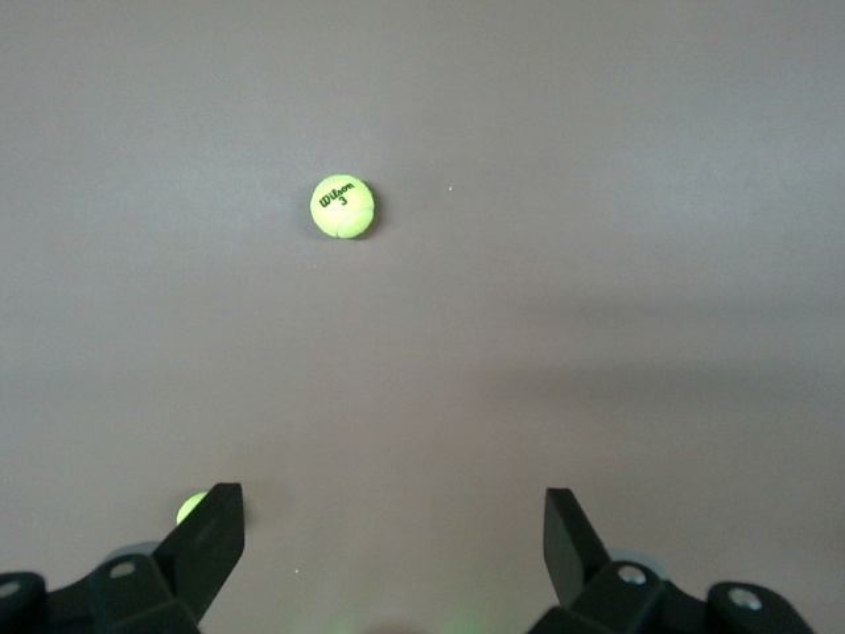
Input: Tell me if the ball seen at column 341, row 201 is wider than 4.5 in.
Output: no
